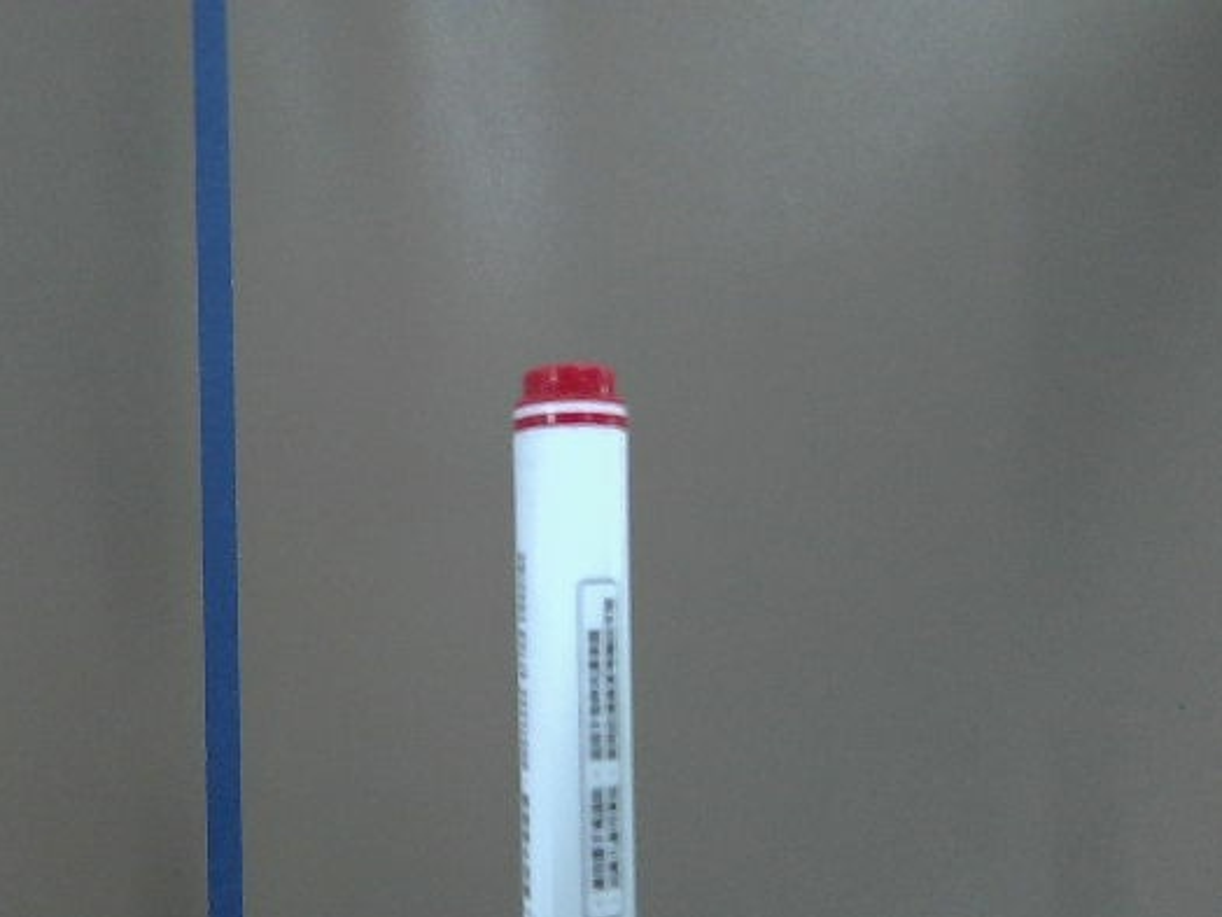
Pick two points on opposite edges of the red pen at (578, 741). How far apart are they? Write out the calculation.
Actual span ≈ 1.4 cm
Opposite edges: (521, 743), (633, 741)
Span in pixels = √((633 − 521)² + (743 − 741)²) = 112 px
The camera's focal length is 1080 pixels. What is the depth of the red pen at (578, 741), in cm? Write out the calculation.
Depth = focal length × actual span ÷ span in pixels = 1080 × 1.4 ÷ 112 = 13.5 cm
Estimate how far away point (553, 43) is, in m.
0.326
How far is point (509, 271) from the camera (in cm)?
32.5
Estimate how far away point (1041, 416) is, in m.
0.331
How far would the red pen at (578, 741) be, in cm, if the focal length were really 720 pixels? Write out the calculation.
Depth = focal length × actual span ÷ span in pixels = 720 × 1.4 ÷ 112 = 9.0 cm
